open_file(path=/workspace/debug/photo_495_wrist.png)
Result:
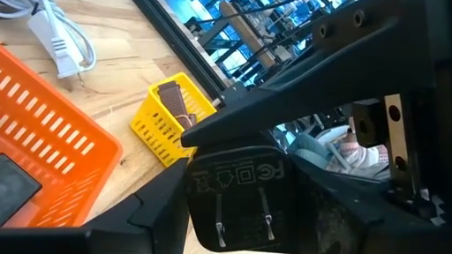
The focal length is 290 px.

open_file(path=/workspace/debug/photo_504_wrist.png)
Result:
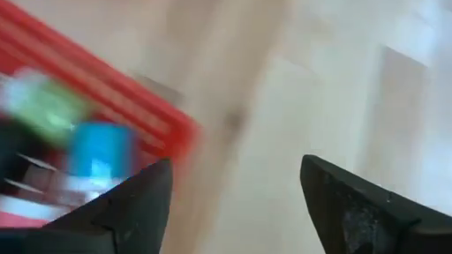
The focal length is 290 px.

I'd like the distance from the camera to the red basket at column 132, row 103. Roughly 13.4 cm
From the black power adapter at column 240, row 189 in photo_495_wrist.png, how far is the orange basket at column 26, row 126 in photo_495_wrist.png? Roughly 18.7 cm
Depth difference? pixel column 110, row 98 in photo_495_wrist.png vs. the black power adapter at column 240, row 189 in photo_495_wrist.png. Roughly 24.4 cm
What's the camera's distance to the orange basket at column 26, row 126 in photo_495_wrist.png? Roughly 20.0 cm
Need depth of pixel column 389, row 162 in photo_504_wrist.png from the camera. Roughly 21.7 cm
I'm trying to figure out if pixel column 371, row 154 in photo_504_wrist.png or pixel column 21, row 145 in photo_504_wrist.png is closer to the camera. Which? Pixel column 21, row 145 in photo_504_wrist.png
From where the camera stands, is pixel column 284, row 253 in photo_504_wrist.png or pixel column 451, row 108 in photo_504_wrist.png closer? Pixel column 284, row 253 in photo_504_wrist.png
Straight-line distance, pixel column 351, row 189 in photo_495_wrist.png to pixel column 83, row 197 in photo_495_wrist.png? Roughly 15.6 cm
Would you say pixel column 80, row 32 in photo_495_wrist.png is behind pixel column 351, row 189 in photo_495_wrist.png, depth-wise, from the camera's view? Yes
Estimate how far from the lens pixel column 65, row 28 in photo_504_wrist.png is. Roughly 18.6 cm
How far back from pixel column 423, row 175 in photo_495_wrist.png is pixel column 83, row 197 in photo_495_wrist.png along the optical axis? Roughly 6.6 cm
